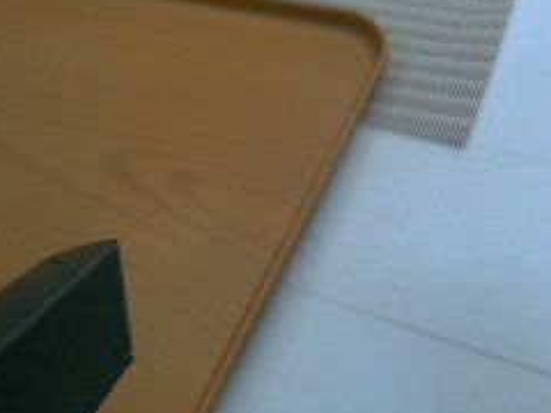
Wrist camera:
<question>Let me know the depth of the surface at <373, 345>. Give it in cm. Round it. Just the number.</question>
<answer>18</answer>
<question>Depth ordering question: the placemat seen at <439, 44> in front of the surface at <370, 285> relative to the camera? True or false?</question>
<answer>False.</answer>
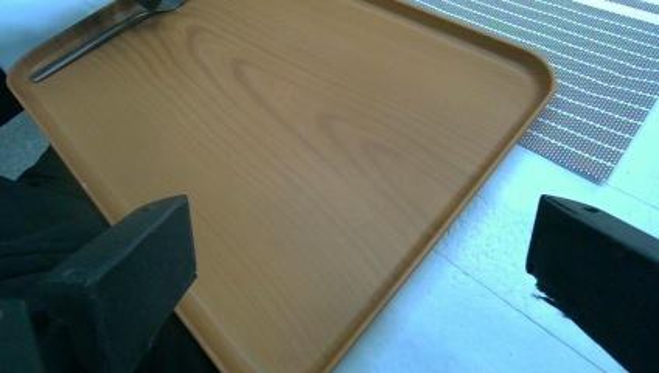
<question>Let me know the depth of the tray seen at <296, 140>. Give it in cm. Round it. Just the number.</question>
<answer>23</answer>
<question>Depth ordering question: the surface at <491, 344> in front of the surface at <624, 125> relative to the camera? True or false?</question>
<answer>True.</answer>
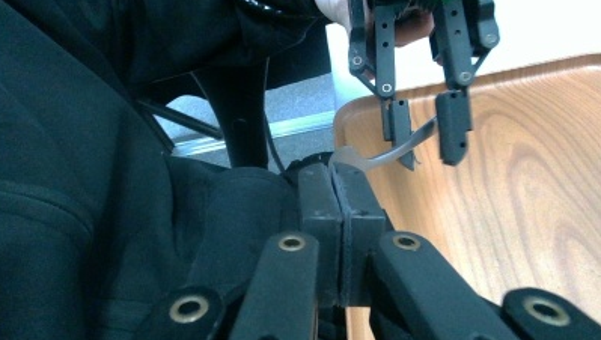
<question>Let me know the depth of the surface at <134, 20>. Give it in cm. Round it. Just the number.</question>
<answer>32</answer>
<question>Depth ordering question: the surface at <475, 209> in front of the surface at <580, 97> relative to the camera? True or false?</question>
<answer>True.</answer>
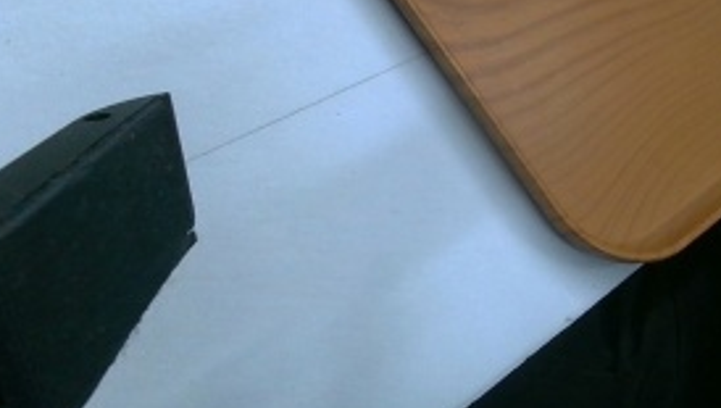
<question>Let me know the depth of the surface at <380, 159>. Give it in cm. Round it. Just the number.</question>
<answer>19</answer>
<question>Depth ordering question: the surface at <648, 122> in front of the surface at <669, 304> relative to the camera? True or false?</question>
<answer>True.</answer>
